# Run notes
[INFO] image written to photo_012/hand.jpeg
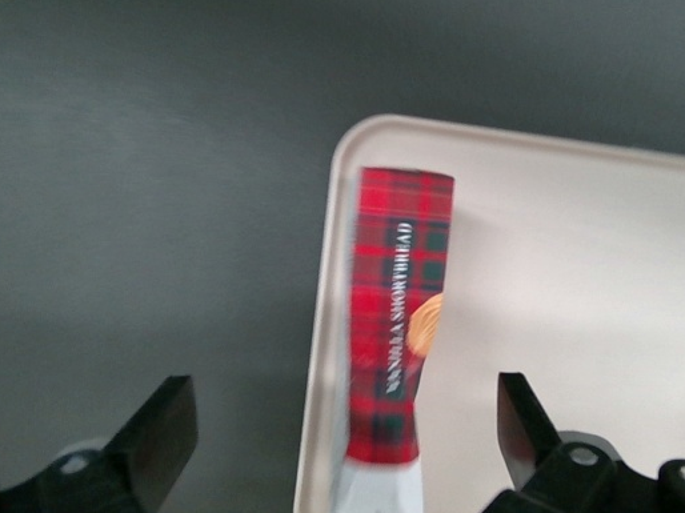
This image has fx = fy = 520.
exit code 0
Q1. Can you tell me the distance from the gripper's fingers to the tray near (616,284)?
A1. about 0.237 m

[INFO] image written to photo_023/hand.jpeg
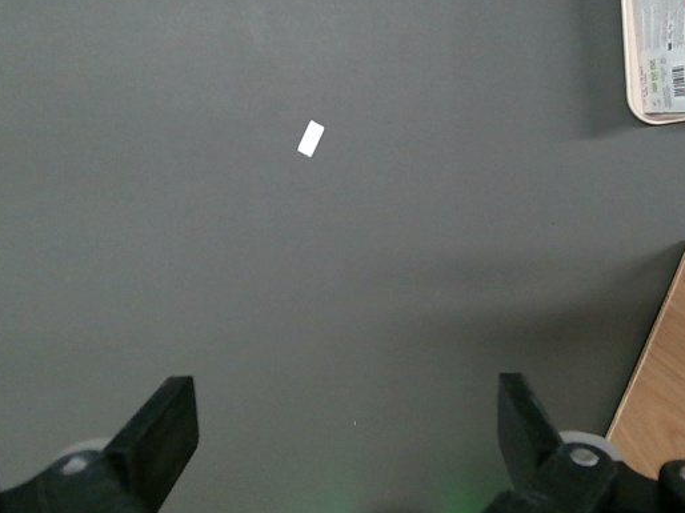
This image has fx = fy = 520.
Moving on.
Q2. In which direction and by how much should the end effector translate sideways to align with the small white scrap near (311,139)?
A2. left: 0.063 m

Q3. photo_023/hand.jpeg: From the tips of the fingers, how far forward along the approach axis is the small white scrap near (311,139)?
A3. about 0.432 m

